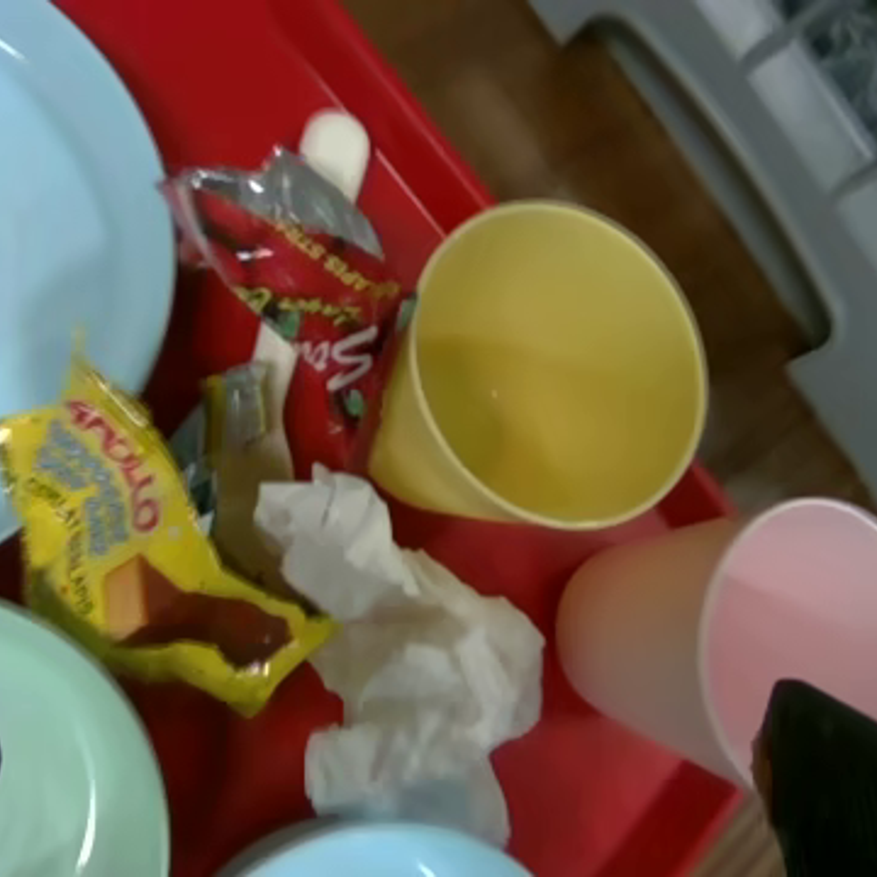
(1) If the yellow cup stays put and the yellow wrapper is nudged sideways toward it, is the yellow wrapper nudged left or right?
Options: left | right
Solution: right
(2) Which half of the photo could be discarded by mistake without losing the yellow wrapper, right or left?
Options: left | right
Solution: right
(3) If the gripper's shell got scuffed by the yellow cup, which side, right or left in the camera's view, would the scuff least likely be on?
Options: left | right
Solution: left
